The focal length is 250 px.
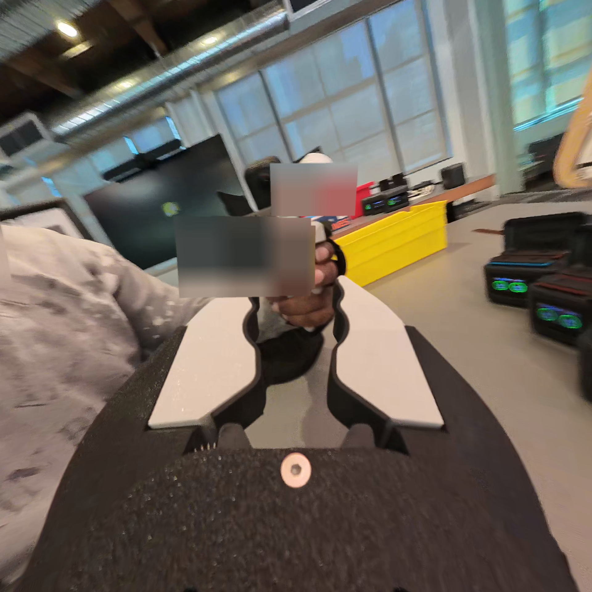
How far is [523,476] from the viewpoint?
5.2 centimetres

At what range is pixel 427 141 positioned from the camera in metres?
3.699

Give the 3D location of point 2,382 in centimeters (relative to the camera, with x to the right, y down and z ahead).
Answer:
(-24.6, 7.3, 20.8)

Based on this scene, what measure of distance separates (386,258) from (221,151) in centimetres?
264.4

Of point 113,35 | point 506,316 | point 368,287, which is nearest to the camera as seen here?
point 506,316

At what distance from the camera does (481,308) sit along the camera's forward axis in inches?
12.49

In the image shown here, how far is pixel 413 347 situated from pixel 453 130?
4.791 meters

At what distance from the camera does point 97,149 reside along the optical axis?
3.594 m

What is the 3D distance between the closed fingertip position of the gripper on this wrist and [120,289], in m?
0.332

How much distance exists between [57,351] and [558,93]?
575.3 cm

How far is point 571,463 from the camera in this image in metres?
0.148

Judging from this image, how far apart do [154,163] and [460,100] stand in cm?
405.7

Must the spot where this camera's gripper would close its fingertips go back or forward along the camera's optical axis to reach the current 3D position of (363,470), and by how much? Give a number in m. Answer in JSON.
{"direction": "back", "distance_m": 0.095}

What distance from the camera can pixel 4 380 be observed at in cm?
20.9

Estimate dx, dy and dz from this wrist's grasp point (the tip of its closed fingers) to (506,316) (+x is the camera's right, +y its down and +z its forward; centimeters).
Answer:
(24.2, 3.2, 14.2)

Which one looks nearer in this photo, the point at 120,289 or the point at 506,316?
the point at 506,316

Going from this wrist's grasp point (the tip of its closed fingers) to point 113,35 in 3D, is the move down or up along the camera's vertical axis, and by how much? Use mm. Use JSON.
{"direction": "up", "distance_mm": 2747}

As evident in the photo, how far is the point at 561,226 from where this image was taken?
0.269m

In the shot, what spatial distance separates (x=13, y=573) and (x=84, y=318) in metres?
0.209

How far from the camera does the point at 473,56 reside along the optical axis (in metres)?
3.053

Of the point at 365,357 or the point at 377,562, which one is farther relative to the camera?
the point at 365,357

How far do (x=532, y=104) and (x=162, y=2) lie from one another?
4.712 metres

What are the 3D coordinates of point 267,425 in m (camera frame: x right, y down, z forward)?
(-0.031, 0.141, 0.271)

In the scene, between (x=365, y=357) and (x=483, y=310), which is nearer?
(x=365, y=357)

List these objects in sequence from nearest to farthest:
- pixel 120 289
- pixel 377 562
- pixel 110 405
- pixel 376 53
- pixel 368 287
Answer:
pixel 377 562
pixel 110 405
pixel 120 289
pixel 368 287
pixel 376 53

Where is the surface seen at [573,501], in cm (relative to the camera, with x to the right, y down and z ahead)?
(15.0, 11.1, 13.4)

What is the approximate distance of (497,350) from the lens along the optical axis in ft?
0.808
